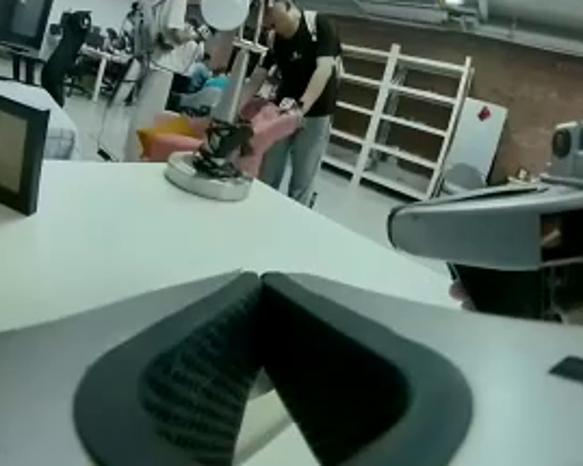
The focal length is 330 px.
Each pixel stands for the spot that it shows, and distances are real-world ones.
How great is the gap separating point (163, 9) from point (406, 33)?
3.732 metres

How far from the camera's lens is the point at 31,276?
0.719 feet

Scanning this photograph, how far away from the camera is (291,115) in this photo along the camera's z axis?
60.46 inches

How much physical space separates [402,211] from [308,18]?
1687mm

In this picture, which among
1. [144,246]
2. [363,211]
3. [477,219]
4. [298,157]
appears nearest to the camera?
[477,219]

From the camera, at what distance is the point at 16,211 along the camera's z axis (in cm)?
26.7

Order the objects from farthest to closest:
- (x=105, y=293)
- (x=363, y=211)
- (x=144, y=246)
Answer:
(x=363, y=211), (x=144, y=246), (x=105, y=293)

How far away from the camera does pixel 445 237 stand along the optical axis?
16.3 cm

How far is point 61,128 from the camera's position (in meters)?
0.797

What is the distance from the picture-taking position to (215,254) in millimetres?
361

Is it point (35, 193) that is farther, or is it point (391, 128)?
point (391, 128)

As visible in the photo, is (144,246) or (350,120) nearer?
(144,246)

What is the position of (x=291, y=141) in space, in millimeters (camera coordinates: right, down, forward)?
(5, -518, 1853)

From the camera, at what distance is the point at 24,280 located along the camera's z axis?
213 millimetres

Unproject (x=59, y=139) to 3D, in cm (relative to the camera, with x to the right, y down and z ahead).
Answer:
(-68.1, -22.8, 79.9)

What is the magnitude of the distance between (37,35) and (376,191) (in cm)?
531.3

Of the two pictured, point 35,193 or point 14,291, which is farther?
point 35,193

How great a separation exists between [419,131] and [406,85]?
0.677 metres

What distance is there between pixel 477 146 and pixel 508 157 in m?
0.700

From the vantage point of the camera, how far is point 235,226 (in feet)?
1.431

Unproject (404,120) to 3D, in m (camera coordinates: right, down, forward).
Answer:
(1.584, -1.458, 4.234)

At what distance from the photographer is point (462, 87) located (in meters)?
3.595

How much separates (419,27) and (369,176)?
2.321 meters
